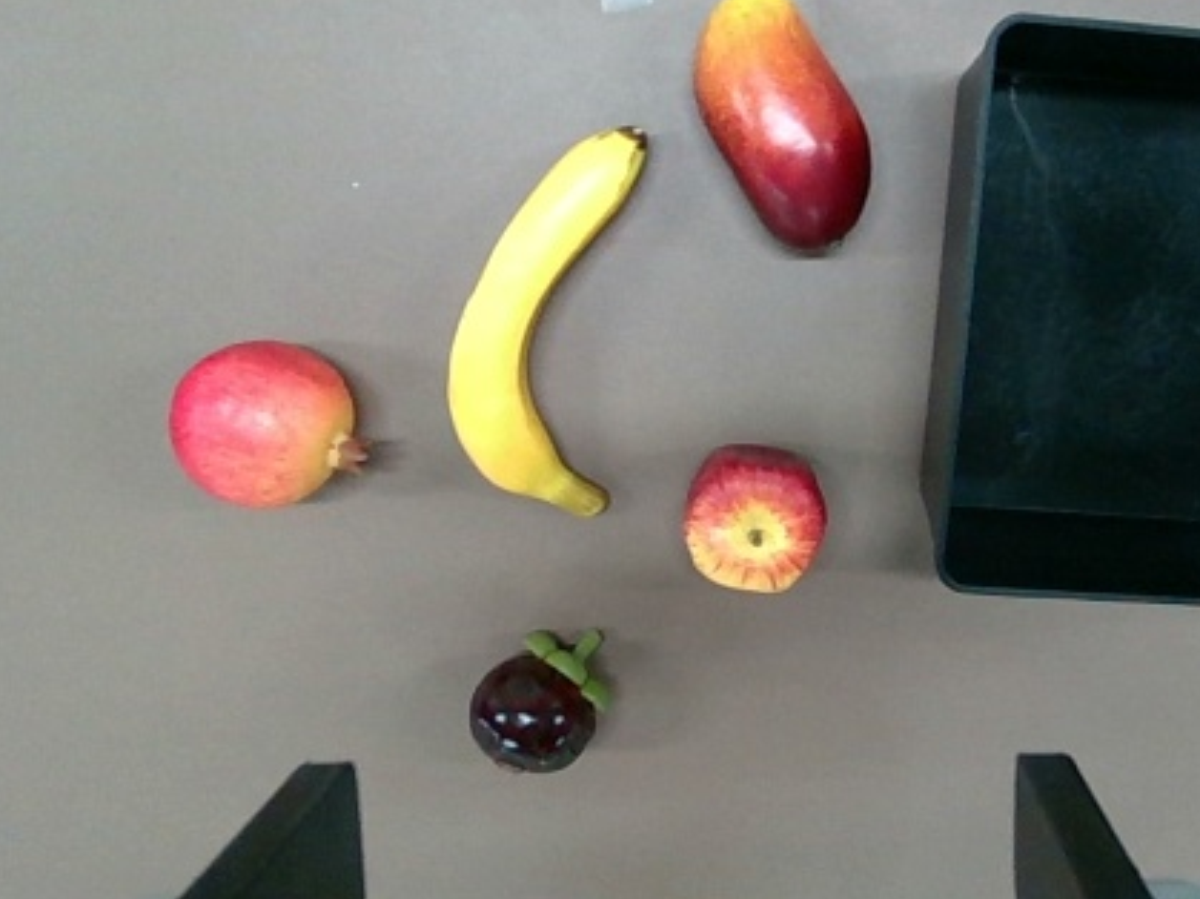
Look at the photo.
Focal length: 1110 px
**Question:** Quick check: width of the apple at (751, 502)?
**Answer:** Roughly 2.5 inches

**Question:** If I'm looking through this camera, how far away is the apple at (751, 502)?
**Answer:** Roughly 19.9 inches

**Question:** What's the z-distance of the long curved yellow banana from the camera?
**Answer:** Roughly 19.8 inches

